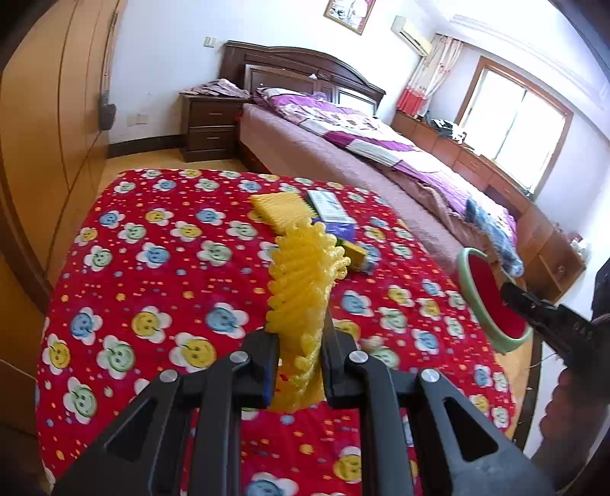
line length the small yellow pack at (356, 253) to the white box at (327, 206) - 12 cm.
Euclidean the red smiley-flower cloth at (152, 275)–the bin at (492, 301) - 68 cm.
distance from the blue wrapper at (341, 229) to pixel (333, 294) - 10 cm.
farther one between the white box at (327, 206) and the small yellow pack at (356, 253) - The white box.
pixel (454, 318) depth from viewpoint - 28 cm.
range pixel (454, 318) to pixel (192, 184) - 46 cm.
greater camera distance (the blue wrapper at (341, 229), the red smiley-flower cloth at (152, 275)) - The blue wrapper.
